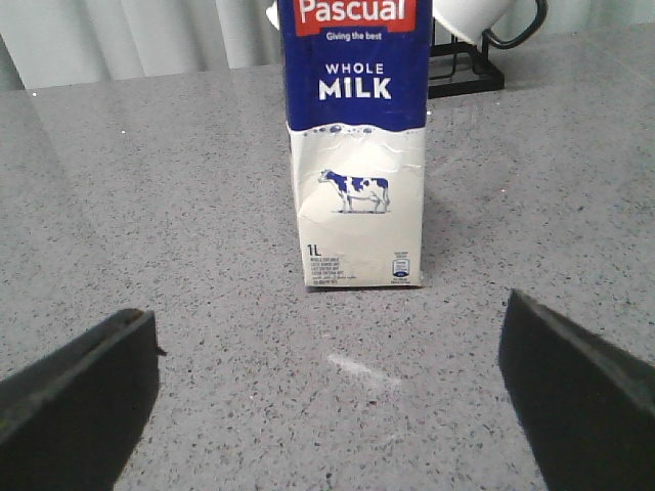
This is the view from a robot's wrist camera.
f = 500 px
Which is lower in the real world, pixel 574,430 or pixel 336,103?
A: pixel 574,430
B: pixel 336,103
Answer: B
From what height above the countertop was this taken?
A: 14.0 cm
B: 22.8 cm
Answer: B
